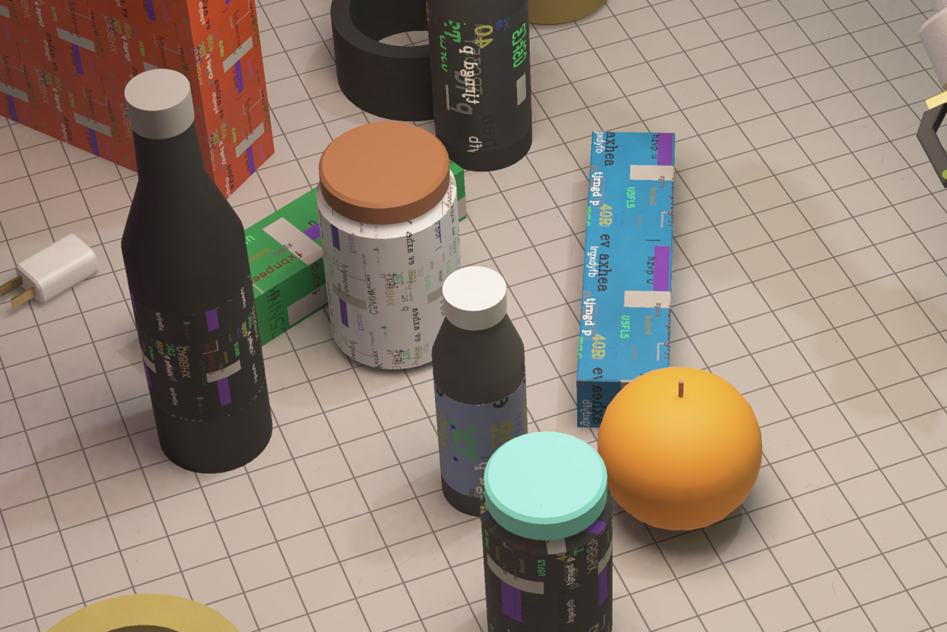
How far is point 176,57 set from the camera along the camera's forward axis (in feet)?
4.361

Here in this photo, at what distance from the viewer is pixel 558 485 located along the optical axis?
1.086 metres

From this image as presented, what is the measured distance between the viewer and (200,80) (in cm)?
133.2

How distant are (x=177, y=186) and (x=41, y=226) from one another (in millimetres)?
283

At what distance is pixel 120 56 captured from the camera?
1.357m

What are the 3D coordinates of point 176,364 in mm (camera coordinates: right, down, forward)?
(-147, 24, 1196)

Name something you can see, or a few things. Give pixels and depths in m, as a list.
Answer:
- jar (387, 240): 1.226 m
- bottle (476, 382): 1.155 m

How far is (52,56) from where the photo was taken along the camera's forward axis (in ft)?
4.576

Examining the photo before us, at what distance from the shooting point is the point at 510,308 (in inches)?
52.32

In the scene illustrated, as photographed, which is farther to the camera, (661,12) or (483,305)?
(661,12)

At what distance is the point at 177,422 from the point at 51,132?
0.949ft

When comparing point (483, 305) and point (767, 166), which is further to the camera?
point (767, 166)

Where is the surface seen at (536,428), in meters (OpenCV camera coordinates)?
(0.033, 0.059, 1.265)

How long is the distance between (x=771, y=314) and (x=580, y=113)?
20.0 centimetres

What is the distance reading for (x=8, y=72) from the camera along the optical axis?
143.0cm

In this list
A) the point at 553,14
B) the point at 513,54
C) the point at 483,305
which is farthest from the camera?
the point at 553,14

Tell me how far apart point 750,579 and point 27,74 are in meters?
0.533

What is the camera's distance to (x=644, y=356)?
1248mm
